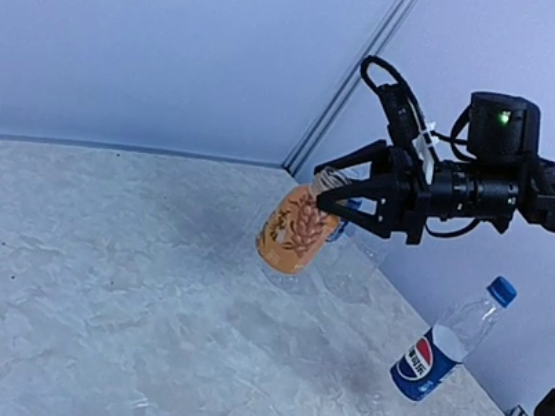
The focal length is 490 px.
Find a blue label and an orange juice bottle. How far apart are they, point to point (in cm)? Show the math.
Blue label: at (422, 368), depth ≈ 50.5 cm
Orange juice bottle: at (296, 230), depth ≈ 49.0 cm
Offset in the image plane ≈ 21.3 cm
Depth offset = 50.5 - 49.0 = 1.5 cm
Straight-line distance = sqrt(offset in the image plane^2 + depth offset^2) = sqrt(21.3^2 + 1.5^2) = 21.4 cm
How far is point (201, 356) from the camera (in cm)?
50.3
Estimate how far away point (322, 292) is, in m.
0.743
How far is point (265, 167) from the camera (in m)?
1.016
